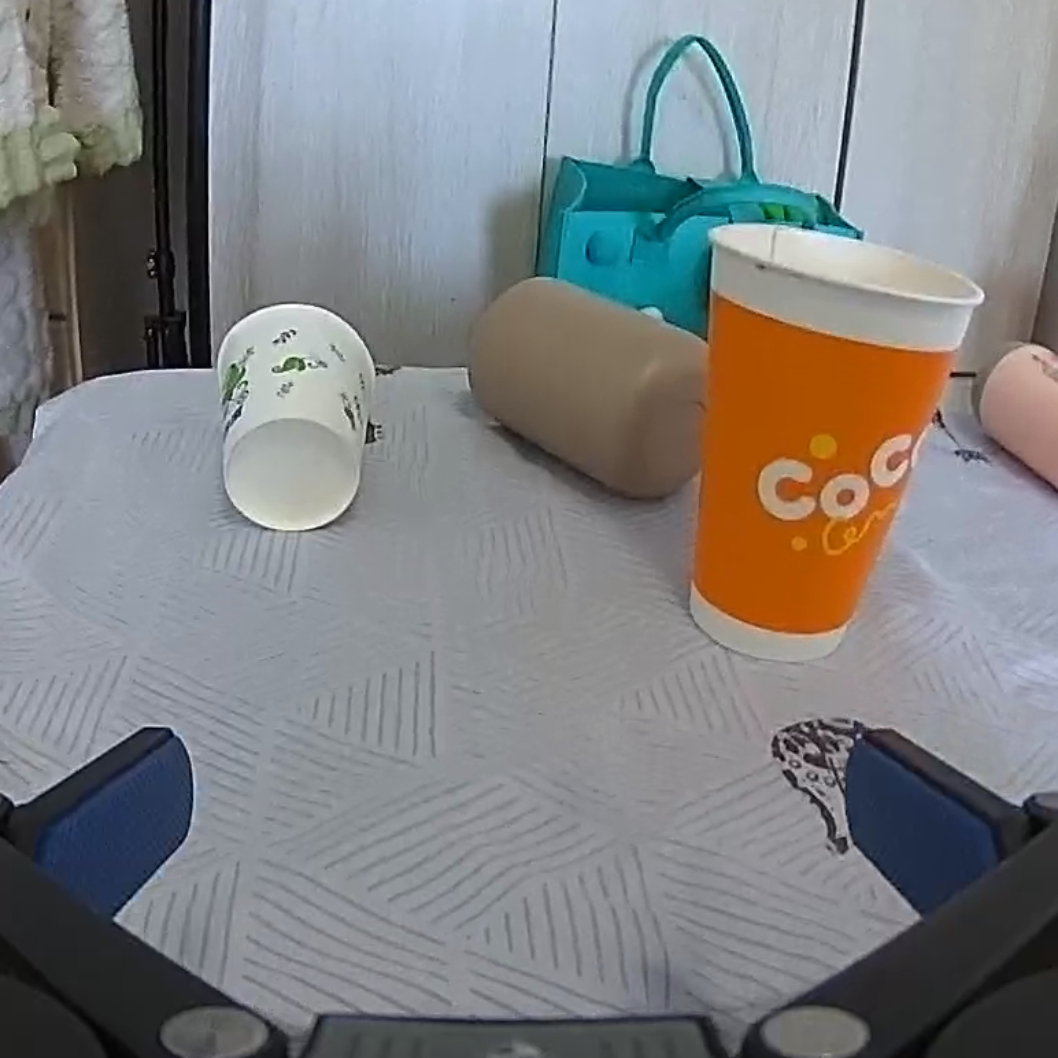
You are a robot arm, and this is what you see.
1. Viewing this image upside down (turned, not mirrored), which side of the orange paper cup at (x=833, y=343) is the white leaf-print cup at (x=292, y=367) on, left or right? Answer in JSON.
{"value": "right"}
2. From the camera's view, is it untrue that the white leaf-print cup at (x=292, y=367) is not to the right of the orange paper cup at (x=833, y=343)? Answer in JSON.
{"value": "no"}
